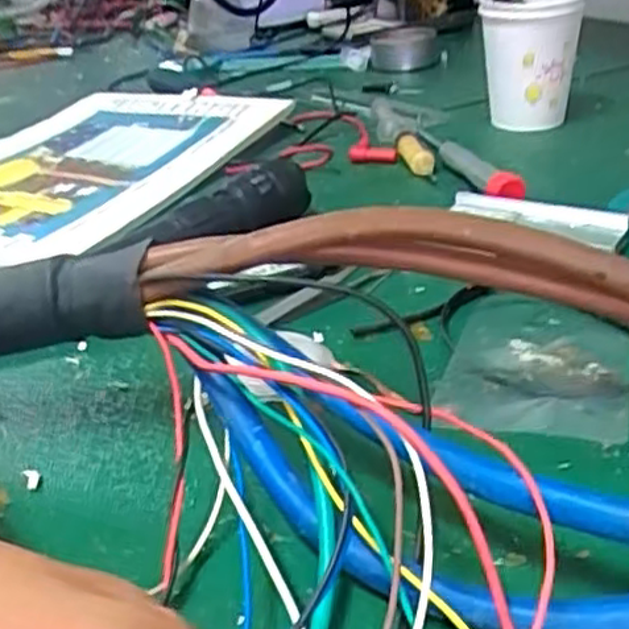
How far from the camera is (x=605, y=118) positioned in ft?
2.204

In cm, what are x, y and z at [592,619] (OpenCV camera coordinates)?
(7.3, 8.0, 22.2)

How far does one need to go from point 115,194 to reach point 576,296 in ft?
1.195

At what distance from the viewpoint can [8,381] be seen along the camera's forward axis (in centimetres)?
38.9

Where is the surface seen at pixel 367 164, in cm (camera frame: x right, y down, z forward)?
(3.8, -10.7, 61.0)

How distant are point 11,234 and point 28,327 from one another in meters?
0.247

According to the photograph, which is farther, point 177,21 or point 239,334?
point 177,21

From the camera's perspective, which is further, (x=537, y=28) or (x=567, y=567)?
(x=537, y=28)

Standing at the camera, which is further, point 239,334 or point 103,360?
point 103,360

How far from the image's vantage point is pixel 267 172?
19.49 inches

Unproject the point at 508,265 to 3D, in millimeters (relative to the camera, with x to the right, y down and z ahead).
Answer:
(66, -17, 293)

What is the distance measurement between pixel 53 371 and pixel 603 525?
0.261 m

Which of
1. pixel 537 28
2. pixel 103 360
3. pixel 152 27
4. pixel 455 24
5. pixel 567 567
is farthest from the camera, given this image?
pixel 152 27

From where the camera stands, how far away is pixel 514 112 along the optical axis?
0.648m

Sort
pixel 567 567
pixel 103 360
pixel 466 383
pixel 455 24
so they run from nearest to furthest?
pixel 567 567
pixel 466 383
pixel 103 360
pixel 455 24

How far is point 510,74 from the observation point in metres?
0.632

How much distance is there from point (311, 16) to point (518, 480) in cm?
105.0

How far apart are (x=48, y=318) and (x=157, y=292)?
0.044 metres

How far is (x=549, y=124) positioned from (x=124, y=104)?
375 mm

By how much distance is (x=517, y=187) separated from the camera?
1.675 feet

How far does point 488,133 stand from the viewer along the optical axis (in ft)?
2.242

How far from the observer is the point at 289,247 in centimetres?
28.7

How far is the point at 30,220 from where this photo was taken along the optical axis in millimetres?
540
